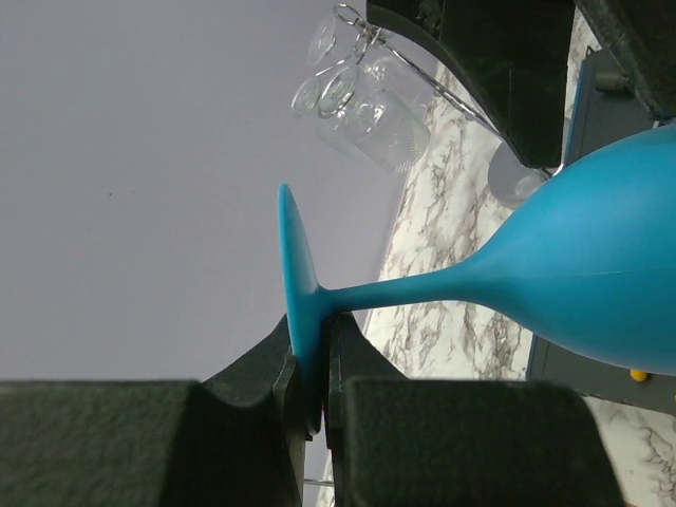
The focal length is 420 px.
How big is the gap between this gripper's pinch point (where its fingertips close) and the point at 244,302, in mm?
581

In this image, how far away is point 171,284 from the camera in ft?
2.11

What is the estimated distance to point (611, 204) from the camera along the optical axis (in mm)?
104

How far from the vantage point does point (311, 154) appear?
2.583 feet

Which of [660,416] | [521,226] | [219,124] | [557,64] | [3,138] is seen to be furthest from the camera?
[219,124]

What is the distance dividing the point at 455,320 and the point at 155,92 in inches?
23.10

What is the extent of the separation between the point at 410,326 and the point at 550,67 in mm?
557

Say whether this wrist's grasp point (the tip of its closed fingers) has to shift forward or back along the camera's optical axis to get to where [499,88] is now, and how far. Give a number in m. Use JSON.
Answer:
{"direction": "forward", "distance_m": 0.048}

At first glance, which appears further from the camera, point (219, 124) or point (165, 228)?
point (219, 124)

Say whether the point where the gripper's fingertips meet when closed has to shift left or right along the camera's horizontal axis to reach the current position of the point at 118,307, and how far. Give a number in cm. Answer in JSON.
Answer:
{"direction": "left", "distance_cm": 32.1}

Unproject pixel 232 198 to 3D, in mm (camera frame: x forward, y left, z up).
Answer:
(703, 184, 103)

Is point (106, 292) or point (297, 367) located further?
point (106, 292)

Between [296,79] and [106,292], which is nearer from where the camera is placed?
[106,292]

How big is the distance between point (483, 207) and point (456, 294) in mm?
589

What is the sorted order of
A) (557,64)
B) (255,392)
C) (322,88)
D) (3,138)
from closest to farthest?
(255,392) → (557,64) → (322,88) → (3,138)

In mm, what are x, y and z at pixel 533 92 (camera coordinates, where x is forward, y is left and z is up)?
(196, -92, 80)

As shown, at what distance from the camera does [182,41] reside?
0.67 meters

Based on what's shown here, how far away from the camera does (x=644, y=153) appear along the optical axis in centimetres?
10.7

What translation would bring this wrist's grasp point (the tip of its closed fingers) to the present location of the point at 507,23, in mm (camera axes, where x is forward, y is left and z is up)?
(46, -86, 131)

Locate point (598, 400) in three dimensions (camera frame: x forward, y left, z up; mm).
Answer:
(432, -271, -150)

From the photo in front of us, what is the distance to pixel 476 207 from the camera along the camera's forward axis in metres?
0.69

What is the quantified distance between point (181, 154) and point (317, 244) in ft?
0.93

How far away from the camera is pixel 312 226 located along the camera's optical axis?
2.562 feet

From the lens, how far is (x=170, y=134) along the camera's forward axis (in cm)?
65.3

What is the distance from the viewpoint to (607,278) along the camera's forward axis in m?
0.10

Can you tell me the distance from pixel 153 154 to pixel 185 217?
10.6cm
